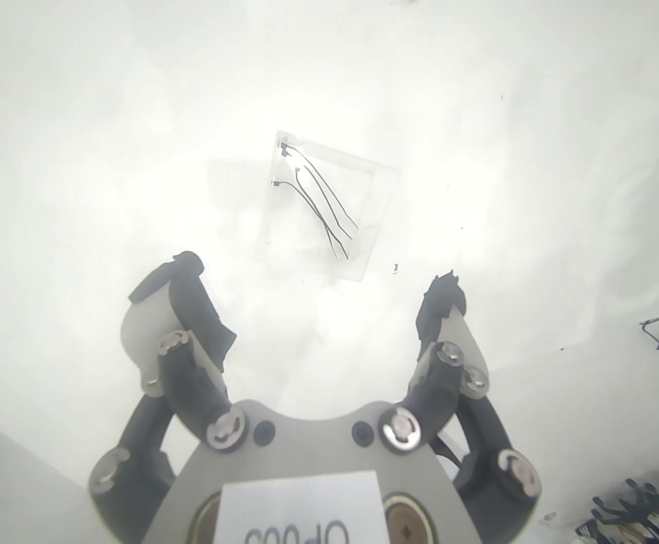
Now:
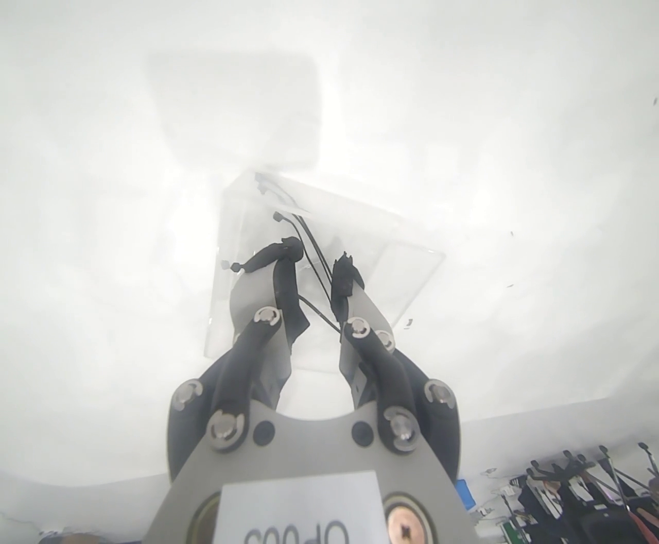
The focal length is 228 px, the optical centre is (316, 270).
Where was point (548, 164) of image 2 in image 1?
[456, 136]
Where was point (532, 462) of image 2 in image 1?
[595, 500]
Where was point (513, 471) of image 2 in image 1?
[576, 515]
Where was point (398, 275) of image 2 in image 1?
[379, 224]
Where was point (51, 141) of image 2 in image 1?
[165, 151]
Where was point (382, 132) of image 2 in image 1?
[351, 127]
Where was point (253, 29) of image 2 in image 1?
[276, 82]
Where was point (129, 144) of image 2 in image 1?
[208, 148]
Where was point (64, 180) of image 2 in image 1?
[167, 173]
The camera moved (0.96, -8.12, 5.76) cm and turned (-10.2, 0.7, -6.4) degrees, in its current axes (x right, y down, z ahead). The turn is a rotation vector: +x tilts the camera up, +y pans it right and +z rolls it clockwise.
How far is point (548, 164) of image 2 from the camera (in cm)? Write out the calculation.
Same point in image 1: (456, 136)
Lens distortion: small
With the camera's turn undone = (456, 136) rotated by (10.2, -0.7, 6.4) degrees = (488, 95)
Parallax in y = 95 - 164 = -69 px
Pixels from centre = 95 - 270 = -175 px
Depth = (focal length * move down - pixels from centre * move ahead) / parallax = (228 * (-8.12) - (-175) * 5.76) / (-69) = (-1851.36 - (-1008)) / (-69) = -843.36 / (-69) = 12.2 cm
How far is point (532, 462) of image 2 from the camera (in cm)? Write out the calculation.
Same point in image 1: (595, 500)
Lens distortion: small
With the camera's turn undone = (595, 500) rotated by (10.2, -0.7, 6.4) degrees = (527, 451)
Parallax in y = 451 - 462 = -11 px
Pixels from centre = 451 - 270 = 181 px
Depth = (focal length * move down - pixels from centre * move ahead) / parallax = (228 * (-8.12) - 181 * 5.76) / (-11) = (-1851.36 - 1042.56) / (-11) = -2893.92 / (-11) = 263.1 cm
